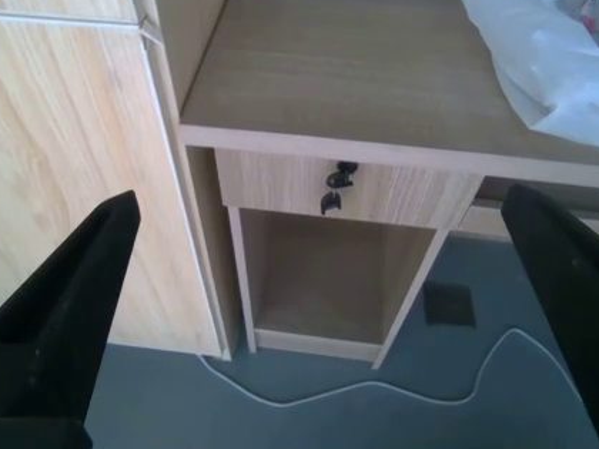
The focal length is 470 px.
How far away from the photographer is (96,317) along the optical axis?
101mm

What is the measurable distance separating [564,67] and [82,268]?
431 mm

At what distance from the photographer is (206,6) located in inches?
19.44

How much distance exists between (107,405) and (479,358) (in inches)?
30.27

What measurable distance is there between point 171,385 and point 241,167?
61.8 centimetres

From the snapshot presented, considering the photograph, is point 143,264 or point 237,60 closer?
point 237,60

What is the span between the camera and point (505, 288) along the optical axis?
1128mm

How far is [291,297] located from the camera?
0.947 m

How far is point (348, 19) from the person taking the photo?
56.9 cm

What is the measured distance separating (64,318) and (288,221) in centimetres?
96.7

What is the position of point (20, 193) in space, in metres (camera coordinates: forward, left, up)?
(0.537, 0.325, 0.037)

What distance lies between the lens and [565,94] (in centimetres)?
40.9

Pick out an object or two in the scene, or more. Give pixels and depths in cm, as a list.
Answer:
- open cubby (334,280): 97.4 cm
- wooden counter (361,57): 52.5 cm
- keyed drawer (340,186): 49.6 cm

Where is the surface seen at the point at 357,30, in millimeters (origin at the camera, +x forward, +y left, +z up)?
(555, -68, 226)

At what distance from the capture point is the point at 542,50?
41.4 centimetres

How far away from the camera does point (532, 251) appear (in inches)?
4.79

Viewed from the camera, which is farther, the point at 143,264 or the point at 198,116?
the point at 143,264
